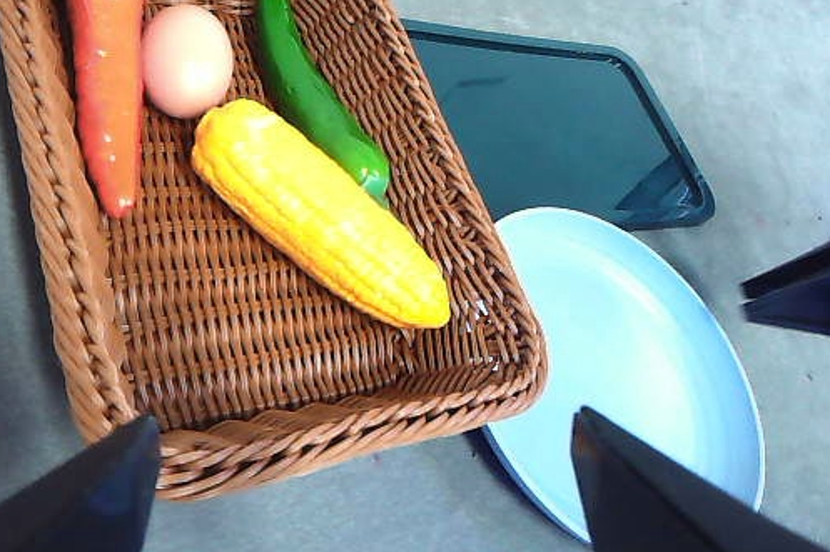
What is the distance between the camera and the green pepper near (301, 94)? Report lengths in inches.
Estimated at 14.9 in.
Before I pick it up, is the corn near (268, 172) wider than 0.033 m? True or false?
true
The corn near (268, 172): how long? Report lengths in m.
It comes to about 0.138 m.
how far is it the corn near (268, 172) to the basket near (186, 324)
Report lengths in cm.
My estimate is 7.2 cm.
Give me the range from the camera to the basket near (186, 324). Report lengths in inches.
Around 12.4 in.
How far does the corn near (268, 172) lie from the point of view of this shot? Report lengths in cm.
31.9 cm from the camera.
